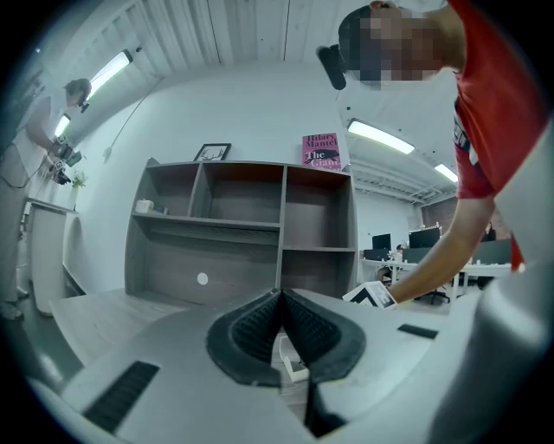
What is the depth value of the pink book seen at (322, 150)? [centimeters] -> 51.1 cm.
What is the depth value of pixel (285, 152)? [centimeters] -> 60.1 cm.
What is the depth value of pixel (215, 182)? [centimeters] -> 52.8 cm.
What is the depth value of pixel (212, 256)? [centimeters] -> 48.6 cm.
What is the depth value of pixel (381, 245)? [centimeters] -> 238.4 cm.
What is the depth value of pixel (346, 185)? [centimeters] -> 46.1 cm.
